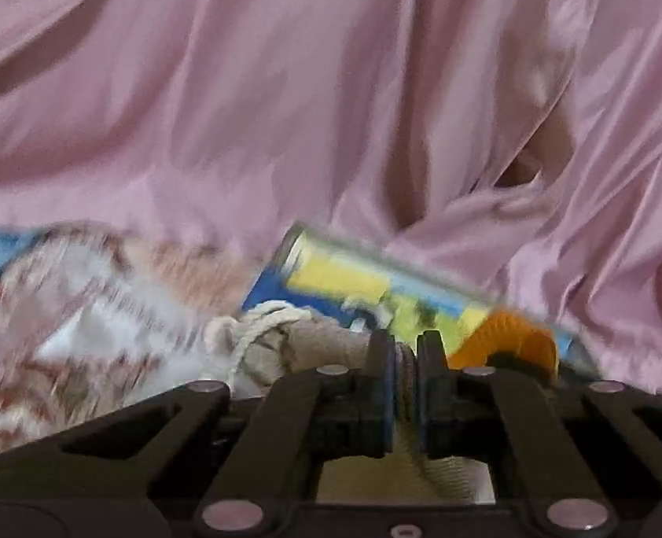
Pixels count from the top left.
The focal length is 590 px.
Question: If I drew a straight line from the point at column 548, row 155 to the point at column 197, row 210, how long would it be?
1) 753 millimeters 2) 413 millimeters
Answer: 2)

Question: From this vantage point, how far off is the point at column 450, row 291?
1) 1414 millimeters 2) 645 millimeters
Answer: 2)

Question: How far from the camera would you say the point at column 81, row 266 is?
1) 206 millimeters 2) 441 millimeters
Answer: 2)

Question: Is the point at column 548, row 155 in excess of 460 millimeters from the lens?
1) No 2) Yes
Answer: 2)

